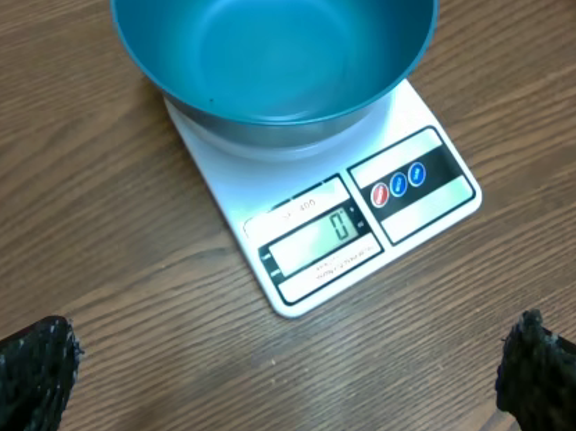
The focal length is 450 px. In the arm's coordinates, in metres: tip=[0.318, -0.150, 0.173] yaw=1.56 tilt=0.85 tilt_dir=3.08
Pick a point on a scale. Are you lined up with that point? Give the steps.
Scale: pixel (358, 223)
Going straight down, the gripper lands at: (278, 361)
Gap right in the picture ≈ 0.047 m
Gap up in the picture ≈ 0.079 m
Picture right, in the arm's axes = (cos(yaw), sin(yaw)) = (cos(1.56), sin(1.56)) = (0.011, 1.000)
Picture up, in the arm's axes = (-sin(yaw), cos(yaw)) = (-1.000, 0.011)
Move = gap right × picture right + gap up × picture up = 0.047 × (0.011, 1.000) + 0.079 × (-1.000, 0.011) = (-0.078, 0.048) m
New position = tip + move = (0.318, -0.150) + (-0.078, 0.048) = (0.240, -0.102) m
Length of the move = √((-0.078)² + 0.048²) = 0.092 m
Lined up (within 0.02 m)? 0.092 ≥ 0.02, so no
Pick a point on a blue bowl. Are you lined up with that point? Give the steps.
Blue bowl: pixel (267, 46)
Going straight down, the gripper lands at: (278, 361)
Gap right in the picture ≈ -0.012 m
Gap up in the picture ≈ 0.188 m
Picture right, in the arm's axes = (cos(yaw), sin(yaw)) = (cos(1.56), sin(1.56)) = (0.011, 1.000)
Picture up, in the arm's axes = (-sin(yaw), cos(yaw)) = (-1.000, 0.011)
Move = gap right × picture right + gap up × picture up = -0.012 × (0.011, 1.000) + 0.188 × (-1.000, 0.011) = (-0.188, -0.010) m
New position = tip + move = (0.318, -0.150) + (-0.188, -0.010) = (0.130, -0.160) m
Length of the move = √((-0.188)² + (-0.010)²) = 0.188 m
Lined up (within 0.02 m)? 0.188 ≥ 0.02, so no
